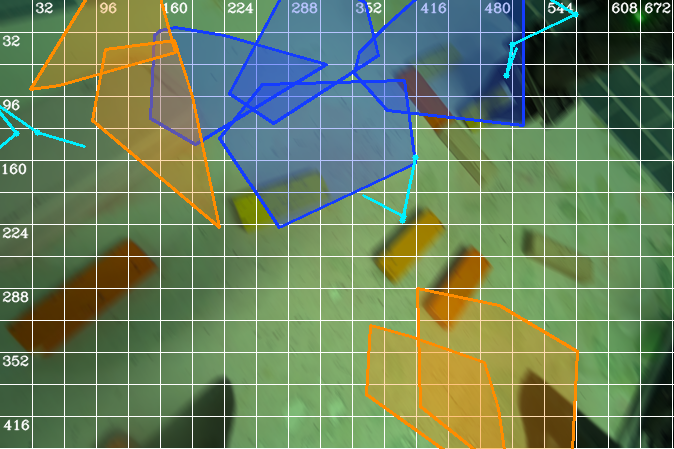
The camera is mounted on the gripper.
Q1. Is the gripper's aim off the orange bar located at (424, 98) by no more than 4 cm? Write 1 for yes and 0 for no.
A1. 0

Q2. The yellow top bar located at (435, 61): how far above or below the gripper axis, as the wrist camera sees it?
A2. Up: 8.2 cm.

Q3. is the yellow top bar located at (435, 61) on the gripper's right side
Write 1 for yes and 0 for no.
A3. 1

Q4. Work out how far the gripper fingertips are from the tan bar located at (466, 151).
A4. 32.3 cm.

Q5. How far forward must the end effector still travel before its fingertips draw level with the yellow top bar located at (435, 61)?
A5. 39.7 cm.

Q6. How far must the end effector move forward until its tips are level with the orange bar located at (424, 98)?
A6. 34.0 cm.

